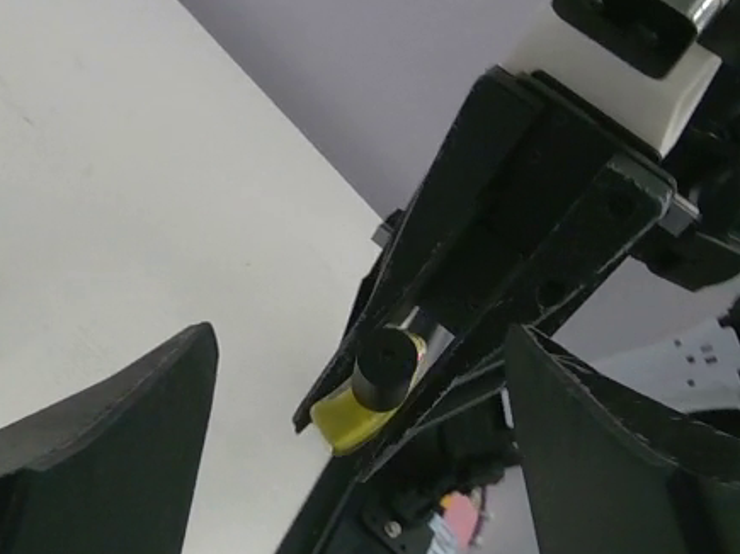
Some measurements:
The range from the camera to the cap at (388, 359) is 18.9 centimeters.
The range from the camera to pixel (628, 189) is 19.1 centimeters.
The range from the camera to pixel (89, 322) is 54.0 centimeters.
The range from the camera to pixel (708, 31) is 17.6 centimeters.
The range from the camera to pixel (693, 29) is 16.4 centimeters.
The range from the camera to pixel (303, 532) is 57.8 centimeters.
